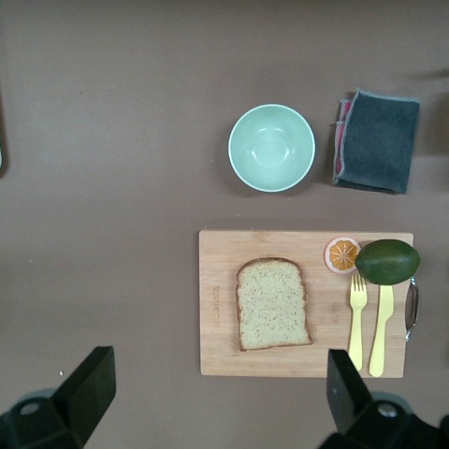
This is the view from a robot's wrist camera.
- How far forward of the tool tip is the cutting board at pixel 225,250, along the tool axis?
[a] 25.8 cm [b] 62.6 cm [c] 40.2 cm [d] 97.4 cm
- c
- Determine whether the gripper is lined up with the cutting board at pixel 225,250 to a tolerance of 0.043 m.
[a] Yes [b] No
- a
